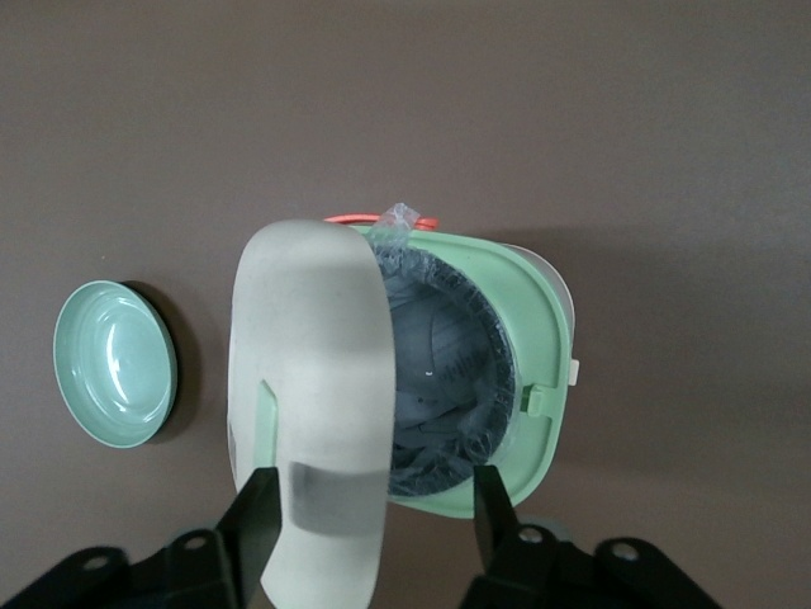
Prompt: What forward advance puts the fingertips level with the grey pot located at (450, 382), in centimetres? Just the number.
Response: 9.0

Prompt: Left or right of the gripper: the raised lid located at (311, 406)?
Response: left

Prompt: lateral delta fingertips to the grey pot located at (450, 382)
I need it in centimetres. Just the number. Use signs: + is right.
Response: 2.9

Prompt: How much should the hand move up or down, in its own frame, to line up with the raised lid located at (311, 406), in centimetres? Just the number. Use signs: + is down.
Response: -2.5

